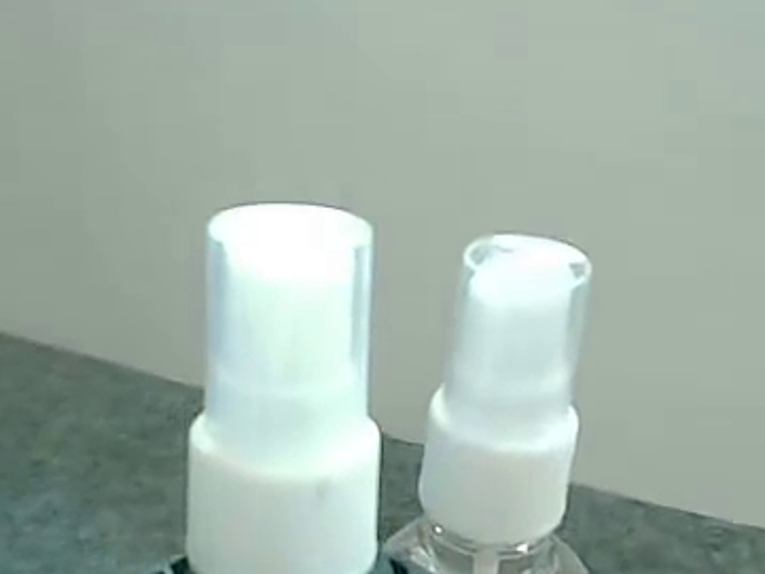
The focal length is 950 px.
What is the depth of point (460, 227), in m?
0.348
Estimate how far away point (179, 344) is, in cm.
43.2
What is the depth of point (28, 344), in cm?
46.8
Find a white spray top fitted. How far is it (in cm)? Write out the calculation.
Location: (501, 411)
Endpoints: (486, 544), (529, 235)
Size in the image = sqrt((529 - 486)^2 + (544 - 235)^2) = 312 px
Physical size ≈ 4.5 cm
Distance = focal length * physical size / size in the image = 950 * 4.5 / 312 = 13.7 cm
